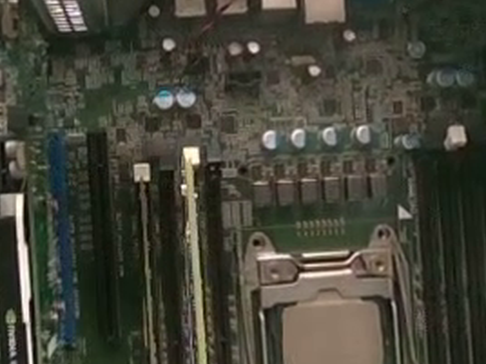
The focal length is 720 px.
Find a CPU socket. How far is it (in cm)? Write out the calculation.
Location: (334, 348)
Opposite edges: (253, 350), (412, 336)
Size in the image = sqrt((412 - 253)^2 + (350 - 336)^2) = 160 px
Actual size ≈ 7.1 cm
Depth = focal length * actual size / size in the image = 720 * 7.1 / 160 = 31.9 cm
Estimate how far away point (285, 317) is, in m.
0.31
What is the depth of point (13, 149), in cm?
25.4
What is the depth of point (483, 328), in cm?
31.8
